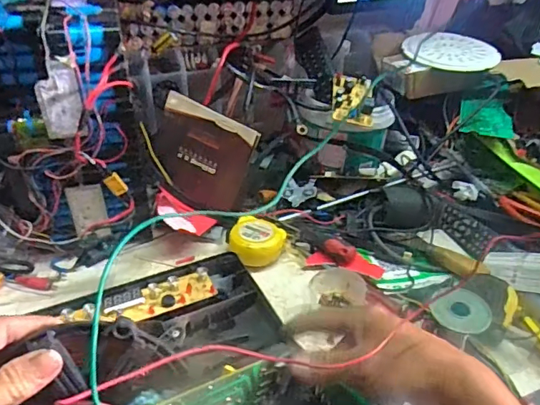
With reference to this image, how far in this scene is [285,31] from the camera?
0.751 meters

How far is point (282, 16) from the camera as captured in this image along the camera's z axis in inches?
29.19

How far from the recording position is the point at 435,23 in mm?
815

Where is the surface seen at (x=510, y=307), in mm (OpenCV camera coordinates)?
(263, 115, 530)

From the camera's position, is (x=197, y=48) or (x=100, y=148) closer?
(x=100, y=148)

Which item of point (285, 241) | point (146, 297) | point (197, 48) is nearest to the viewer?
point (146, 297)

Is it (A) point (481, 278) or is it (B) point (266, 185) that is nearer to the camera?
(A) point (481, 278)

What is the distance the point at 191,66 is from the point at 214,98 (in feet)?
0.186

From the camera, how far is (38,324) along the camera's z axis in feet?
1.165

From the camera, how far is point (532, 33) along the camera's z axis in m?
0.741

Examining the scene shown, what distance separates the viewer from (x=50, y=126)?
53.2cm

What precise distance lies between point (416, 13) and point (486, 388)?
654 mm

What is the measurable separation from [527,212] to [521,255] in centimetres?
6.4

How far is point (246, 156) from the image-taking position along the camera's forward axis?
665mm

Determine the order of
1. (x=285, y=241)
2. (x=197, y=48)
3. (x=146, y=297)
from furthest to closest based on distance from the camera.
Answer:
(x=197, y=48) > (x=285, y=241) > (x=146, y=297)

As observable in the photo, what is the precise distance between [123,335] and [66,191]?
298 millimetres

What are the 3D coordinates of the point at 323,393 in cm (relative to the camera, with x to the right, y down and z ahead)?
(4.9, 17.4, 45.1)

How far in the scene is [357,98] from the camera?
0.693 meters

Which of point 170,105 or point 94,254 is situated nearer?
point 94,254

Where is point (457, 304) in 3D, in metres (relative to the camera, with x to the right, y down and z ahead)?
(0.190, 0.103, 0.493)

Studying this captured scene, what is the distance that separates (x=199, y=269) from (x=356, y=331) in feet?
0.702

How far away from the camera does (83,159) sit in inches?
21.77

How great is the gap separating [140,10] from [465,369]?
1.920ft
